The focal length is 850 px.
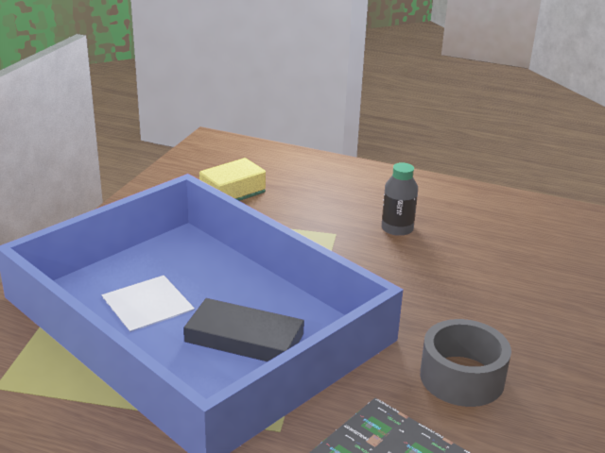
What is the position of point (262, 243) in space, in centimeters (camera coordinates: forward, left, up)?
(113.6, 5.4, -2.2)

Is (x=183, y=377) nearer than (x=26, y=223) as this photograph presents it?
Yes

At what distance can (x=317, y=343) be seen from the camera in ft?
2.953

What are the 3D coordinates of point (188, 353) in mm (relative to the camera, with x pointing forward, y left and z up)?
(990, 133, -149)

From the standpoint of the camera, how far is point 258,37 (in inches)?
111.51

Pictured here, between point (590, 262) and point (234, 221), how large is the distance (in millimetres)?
504

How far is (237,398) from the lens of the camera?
32.84 inches

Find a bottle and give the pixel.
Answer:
[400, 201]

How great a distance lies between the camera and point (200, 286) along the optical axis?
1109 mm

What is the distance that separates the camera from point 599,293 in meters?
1.132

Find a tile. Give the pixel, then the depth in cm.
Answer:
(146, 303), 106.8 cm

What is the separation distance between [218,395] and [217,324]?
0.187 metres

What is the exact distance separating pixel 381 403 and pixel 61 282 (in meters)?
0.464

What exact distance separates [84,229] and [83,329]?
21.3 centimetres

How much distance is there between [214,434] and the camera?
829 mm

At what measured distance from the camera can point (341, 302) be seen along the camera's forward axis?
1060 millimetres

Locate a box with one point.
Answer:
(242, 330)

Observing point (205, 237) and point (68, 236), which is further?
point (205, 237)

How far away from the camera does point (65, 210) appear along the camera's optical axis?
1636mm

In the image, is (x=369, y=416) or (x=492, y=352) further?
(x=492, y=352)
